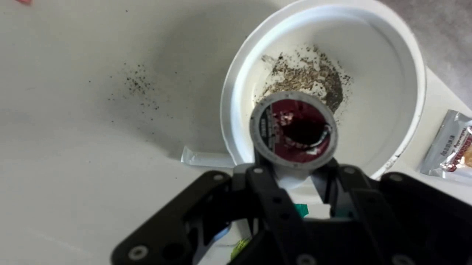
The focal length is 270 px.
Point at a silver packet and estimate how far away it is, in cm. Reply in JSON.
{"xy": [451, 147], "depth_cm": 27.4}
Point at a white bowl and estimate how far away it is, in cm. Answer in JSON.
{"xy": [376, 92], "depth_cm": 23.0}
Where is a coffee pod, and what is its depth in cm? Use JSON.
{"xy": [293, 151], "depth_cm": 14.1}
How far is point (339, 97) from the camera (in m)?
0.247
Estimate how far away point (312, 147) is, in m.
0.142
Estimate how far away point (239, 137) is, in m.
0.197
